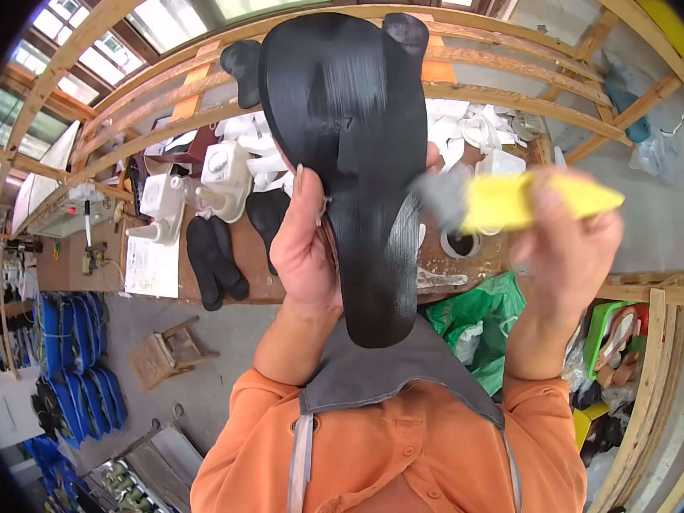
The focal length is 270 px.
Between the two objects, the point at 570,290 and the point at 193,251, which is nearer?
the point at 570,290

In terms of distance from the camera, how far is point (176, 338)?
148.9 centimetres

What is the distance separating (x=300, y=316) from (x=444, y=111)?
2.159ft

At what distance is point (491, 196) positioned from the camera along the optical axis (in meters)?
0.130

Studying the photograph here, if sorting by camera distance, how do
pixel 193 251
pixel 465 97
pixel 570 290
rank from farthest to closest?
pixel 193 251
pixel 465 97
pixel 570 290

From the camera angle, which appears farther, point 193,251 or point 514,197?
point 193,251

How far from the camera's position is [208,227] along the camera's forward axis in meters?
0.679

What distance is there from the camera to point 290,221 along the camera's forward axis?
155 mm

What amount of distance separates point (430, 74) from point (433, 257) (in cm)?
43.2

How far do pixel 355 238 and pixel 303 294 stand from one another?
54 millimetres

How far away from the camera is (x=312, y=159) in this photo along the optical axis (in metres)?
0.147

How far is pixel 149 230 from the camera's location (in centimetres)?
60.9

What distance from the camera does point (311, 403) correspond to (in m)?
0.239

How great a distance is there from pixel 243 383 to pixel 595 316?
90.0 cm

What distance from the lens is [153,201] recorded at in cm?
61.3

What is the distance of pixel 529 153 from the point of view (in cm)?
63.2

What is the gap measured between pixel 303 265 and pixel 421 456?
7.63 inches

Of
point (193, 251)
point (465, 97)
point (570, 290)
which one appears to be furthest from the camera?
point (193, 251)

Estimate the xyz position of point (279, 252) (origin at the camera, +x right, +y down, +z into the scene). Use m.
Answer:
(-0.040, -0.002, 0.164)

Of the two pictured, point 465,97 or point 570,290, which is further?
point 465,97

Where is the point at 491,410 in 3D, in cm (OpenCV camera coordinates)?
(16.0, 16.7, 21.7)

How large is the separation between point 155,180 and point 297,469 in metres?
0.801

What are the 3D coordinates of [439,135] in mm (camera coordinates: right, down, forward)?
(262, -333, 634)
